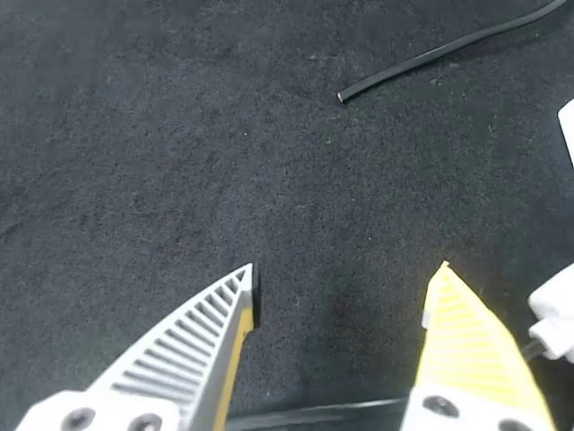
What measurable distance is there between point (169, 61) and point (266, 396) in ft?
0.541

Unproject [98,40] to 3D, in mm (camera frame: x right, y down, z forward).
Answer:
(-95, -90, 217)

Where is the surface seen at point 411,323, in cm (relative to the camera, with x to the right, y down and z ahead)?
(5.3, 4.4, 16.1)

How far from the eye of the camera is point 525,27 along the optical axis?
204 millimetres

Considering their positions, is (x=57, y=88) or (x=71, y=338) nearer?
(x=71, y=338)

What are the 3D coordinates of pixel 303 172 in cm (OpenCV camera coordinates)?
(1.2, -1.7, 18.5)

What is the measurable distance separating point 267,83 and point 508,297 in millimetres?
142

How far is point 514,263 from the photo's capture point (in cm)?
16.6

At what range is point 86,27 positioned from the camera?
0.221 meters

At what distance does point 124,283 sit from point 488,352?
13.9 centimetres

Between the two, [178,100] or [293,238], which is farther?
[178,100]

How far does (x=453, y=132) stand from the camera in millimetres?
187

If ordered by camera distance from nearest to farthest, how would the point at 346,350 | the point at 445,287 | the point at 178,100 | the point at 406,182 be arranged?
the point at 445,287, the point at 346,350, the point at 406,182, the point at 178,100

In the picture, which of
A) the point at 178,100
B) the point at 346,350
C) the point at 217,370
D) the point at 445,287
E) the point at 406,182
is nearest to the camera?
the point at 217,370

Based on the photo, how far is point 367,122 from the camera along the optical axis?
0.191 m

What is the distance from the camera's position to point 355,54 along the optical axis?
20.5cm

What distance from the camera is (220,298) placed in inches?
4.44

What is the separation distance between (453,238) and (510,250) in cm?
2.3

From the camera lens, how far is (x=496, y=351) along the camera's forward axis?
93mm

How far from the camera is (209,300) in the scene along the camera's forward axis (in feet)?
0.375

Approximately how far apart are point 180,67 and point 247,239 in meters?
0.098

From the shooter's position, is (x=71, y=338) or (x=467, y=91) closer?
(x=71, y=338)

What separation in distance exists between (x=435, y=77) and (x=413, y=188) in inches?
2.33
